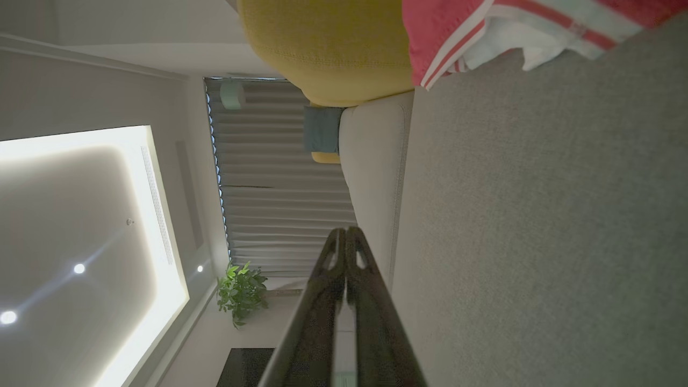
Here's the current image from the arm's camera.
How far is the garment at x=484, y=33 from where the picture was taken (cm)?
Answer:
15
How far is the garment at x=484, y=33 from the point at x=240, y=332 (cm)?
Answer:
382
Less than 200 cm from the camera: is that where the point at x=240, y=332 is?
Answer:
No
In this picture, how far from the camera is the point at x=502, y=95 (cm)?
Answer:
17
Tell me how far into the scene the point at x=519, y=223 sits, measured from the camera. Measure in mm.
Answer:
161
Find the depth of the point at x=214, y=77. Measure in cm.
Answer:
329
